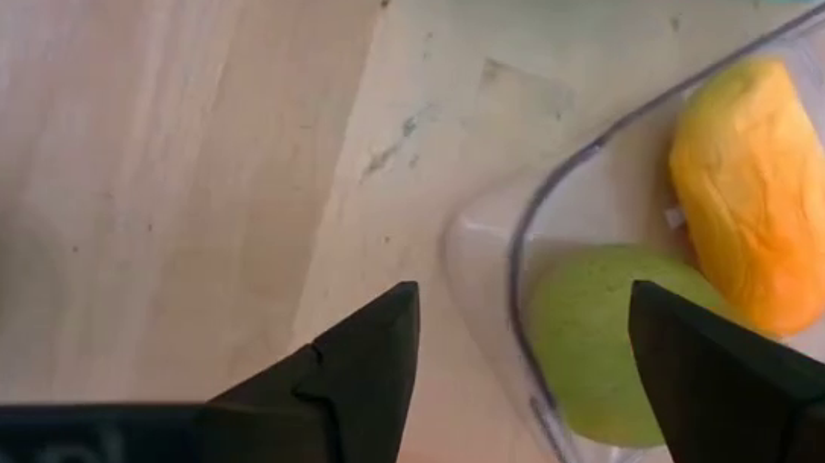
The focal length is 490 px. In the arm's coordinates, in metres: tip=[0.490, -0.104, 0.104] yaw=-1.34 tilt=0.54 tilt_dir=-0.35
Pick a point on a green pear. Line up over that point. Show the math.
Green pear: at (603, 345)
Where the gripper would land: (429, 283)
Error right in the image ≈ 0.046 m
Error up in the image ≈ -0.019 m
Image right, in the arm's axes = (cos(yaw), sin(yaw)) = (cos(-1.34), sin(-1.34)) = (0.229, -0.973)
Image up, in the arm's axes = (-sin(yaw), cos(yaw)) = (0.973, 0.229)
Move = error right × image right + error up × image up = 0.046 × (0.229, -0.973) + (-0.019) × (0.973, 0.229) = (-0.008, -0.049) m
New position = tip + move = (0.490, -0.104) + (-0.008, -0.049) = (0.482, -0.153) m
Length of the move = √((-0.008)² + (-0.049)²) = 0.050 m
Lined up already (within 0.02 m)? 0.050 ≥ 0.02, so no
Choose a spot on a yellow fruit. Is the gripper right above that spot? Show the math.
Yellow fruit: at (758, 192)
Where the gripper would land: (429, 283)
Error right in the image ≈ 0.115 m
Error up in the image ≈ 0.035 m
Image right, in the arm's axes = (cos(yaw), sin(yaw)) = (cos(-1.34), sin(-1.34)) = (0.229, -0.973)
Image up, in the arm's axes = (-sin(yaw), cos(yaw)) = (0.973, 0.229)
Move = error right × image right + error up × image up = 0.115 × (0.229, -0.973) + 0.035 × (0.973, 0.229) = (0.060, -0.104) m
New position = tip + move = (0.490, -0.104) + (0.060, -0.104) = (0.550, -0.208) m
Length of the move = √(0.060² + (-0.104)²) = 0.120 m
Lined up (within 0.02 m)? 0.120 ≥ 0.02, so no
